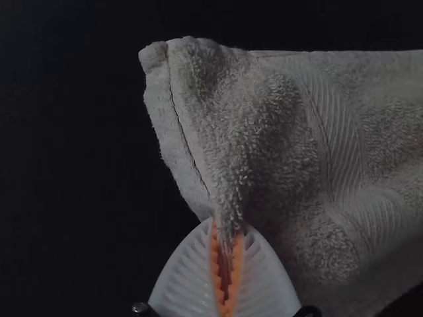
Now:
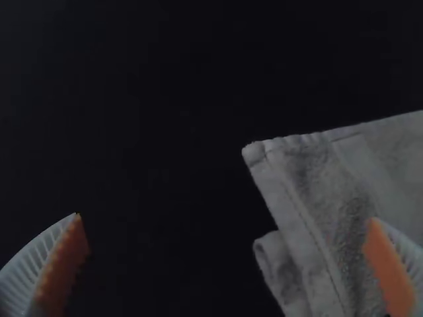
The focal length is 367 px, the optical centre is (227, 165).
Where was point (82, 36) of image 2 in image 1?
[84, 36]
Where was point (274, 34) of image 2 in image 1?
[294, 21]
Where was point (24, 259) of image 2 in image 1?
on the gripper
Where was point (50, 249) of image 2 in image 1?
on the gripper
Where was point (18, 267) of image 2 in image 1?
on the gripper
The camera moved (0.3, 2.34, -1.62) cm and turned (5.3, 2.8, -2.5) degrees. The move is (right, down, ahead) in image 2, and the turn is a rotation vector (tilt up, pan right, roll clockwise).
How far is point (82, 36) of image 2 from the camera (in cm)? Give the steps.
In image 1: (84, 36)
Lens distortion: too large to triangulate
Depth by eye ≈ 23.7 cm
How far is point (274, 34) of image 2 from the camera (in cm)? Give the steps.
In image 1: (294, 21)
Lens distortion: too large to triangulate
Depth by eye ≈ 26.5 cm
